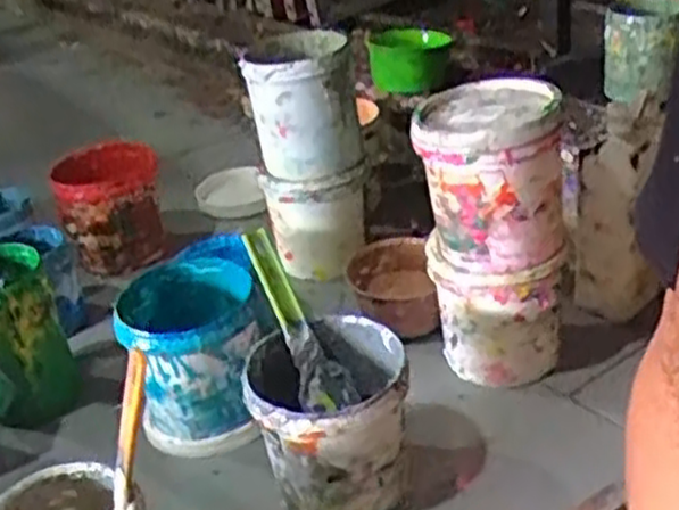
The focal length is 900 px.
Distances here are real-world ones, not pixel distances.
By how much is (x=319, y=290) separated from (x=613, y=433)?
36.3cm

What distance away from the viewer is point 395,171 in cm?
114.9

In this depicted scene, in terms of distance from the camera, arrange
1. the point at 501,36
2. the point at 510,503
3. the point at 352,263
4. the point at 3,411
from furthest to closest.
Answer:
the point at 501,36, the point at 352,263, the point at 3,411, the point at 510,503

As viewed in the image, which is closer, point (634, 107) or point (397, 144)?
point (634, 107)

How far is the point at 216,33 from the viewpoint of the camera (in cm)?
172.4

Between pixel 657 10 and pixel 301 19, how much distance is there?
625mm

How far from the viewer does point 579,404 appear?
0.819m

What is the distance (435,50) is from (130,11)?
589 millimetres

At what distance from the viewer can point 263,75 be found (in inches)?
33.92

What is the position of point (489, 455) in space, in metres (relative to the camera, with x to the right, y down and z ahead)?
(0.132, 0.176, 0.789)

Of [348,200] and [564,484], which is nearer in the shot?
[564,484]

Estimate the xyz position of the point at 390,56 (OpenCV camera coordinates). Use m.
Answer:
(0.069, -0.268, 1.213)

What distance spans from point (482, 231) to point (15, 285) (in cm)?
42.8

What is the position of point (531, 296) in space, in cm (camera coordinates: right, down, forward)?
(16.3, 3.5, 76.5)

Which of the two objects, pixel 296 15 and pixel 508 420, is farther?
pixel 296 15

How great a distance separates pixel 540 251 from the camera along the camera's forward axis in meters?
0.750

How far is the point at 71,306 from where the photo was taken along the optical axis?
0.901 meters

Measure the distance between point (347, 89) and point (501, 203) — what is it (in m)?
0.274

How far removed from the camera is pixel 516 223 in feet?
2.391

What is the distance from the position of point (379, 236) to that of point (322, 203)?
0.497ft

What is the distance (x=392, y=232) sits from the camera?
3.684 feet

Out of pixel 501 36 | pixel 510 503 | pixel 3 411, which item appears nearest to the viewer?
pixel 510 503

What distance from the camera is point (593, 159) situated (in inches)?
32.26
